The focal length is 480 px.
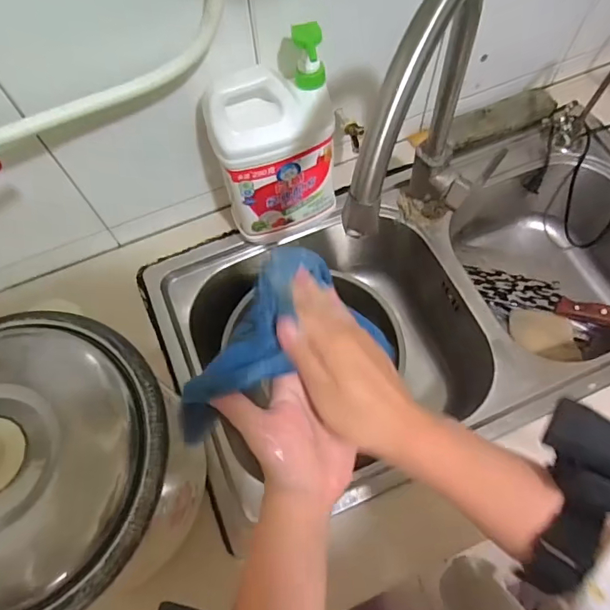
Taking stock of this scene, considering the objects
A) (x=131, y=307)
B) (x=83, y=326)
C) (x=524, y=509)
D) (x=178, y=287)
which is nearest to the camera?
(x=524, y=509)

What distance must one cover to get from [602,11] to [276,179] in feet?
1.800

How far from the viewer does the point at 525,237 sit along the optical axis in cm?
87.3

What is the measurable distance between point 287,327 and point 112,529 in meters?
0.210

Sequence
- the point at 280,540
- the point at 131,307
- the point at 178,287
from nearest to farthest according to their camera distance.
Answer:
the point at 280,540
the point at 178,287
the point at 131,307

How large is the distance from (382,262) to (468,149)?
221mm

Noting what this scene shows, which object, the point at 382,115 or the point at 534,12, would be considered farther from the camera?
the point at 534,12

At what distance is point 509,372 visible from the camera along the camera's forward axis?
2.015 ft

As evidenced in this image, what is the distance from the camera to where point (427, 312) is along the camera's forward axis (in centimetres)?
76.6

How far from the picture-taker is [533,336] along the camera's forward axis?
0.768 m

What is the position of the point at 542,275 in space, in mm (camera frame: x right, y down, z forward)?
(389, -49, 783)

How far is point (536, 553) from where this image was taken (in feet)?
0.847

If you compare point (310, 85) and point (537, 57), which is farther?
point (537, 57)

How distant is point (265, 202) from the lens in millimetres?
591

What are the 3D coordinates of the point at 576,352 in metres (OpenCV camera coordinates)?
(0.419, 0.073, 0.736)

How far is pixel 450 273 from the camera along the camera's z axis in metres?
0.669

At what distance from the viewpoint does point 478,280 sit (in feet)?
2.599

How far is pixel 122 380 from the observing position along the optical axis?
41.0cm

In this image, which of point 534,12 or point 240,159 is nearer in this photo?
point 240,159

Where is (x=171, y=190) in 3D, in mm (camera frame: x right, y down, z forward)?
(-204, -175, 730)

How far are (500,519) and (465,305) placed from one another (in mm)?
420

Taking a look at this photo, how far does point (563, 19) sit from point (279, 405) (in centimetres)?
71.0

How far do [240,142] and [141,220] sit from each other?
0.241 m
